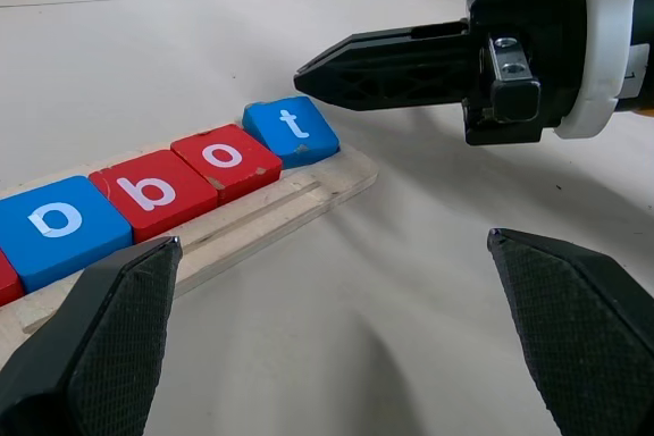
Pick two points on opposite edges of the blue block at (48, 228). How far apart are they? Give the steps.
Actual span ≈ 3.1 cm
Edge pixels: (4, 251), (107, 199)
Span in pixels = √((107 - 4)² + (251 - 199)²) = 115 px
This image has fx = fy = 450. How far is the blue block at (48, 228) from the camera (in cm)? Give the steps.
Distance = focal length × actual span / span in pixels = 450 × 3.1 / 115 = 12.1 cm
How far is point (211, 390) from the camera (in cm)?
11.8
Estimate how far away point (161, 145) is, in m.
0.174
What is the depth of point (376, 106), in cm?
19.6
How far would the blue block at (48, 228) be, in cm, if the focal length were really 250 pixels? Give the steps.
Distance = focal length × actual span / span in pixels = 250 × 3.1 / 115 = 6.7 cm
